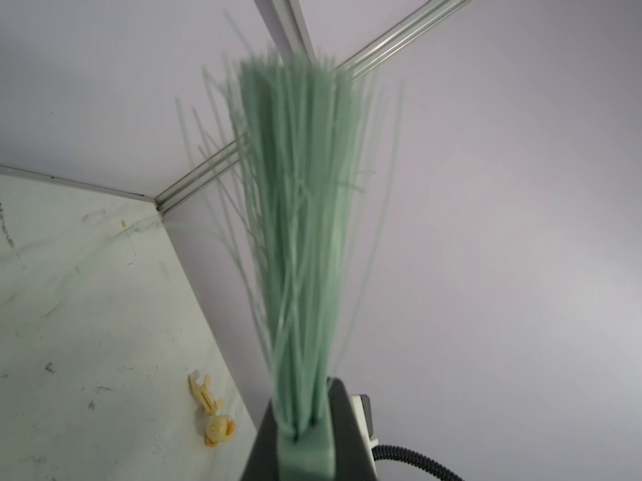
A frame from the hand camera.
i need the depth for point [131, 129]
a. 40.8 inches b. 26.7 inches c. 17.5 inches d. 62.4 inches
Answer: c
For this photo, is point [12, 95] or point [194, 148] closer to the camera?
a. point [12, 95] b. point [194, 148]
Answer: a
How far is it from point [194, 148] over to point [496, 101]?
a. 48.2 inches b. 4.8 inches c. 22.3 inches d. 10.4 inches
Answer: c
Looking at this photo, what's the depth of point [16, 478]?
a. 6.8 inches b. 9.8 inches
Answer: b
